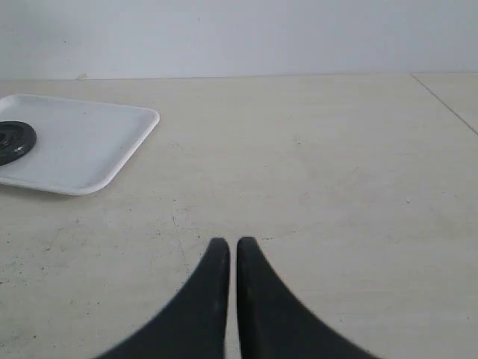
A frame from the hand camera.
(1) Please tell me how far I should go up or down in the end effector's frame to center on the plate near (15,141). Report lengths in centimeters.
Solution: You'd move 6.3 cm down.
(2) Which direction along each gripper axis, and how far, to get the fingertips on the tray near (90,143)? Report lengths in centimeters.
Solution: The gripper should go 19.0 cm left, 7.3 cm down and 36.8 cm forward.
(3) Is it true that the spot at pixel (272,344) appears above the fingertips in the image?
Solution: No.
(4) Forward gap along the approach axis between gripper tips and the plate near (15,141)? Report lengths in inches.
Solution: Something like 13.4 in.
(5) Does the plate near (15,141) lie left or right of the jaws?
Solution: The plate near (15,141)? left.
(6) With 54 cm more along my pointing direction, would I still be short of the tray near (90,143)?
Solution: No
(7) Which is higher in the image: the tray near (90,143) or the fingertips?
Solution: In the image, the tray near (90,143) appears higher than the fingertips.
